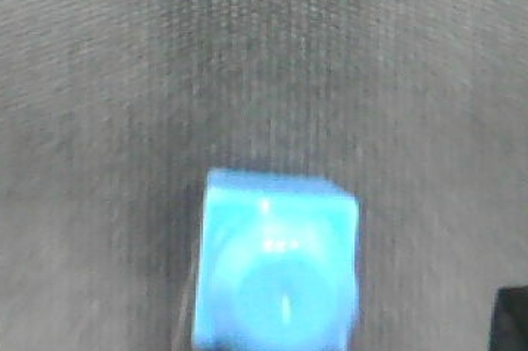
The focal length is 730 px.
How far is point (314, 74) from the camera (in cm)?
17.9
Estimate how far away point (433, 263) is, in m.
0.18
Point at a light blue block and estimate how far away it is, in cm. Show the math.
Location: (277, 273)
Edges: (198, 268), (356, 282)
Span in the image = √((356 - 198)² + (282 - 268)²) = 159 px
Real span ≈ 3.1 cm
Depth = focal length × real span / span in the image = 730 × 3.1 / 159 = 14.2 cm
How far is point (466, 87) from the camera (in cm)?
18.1
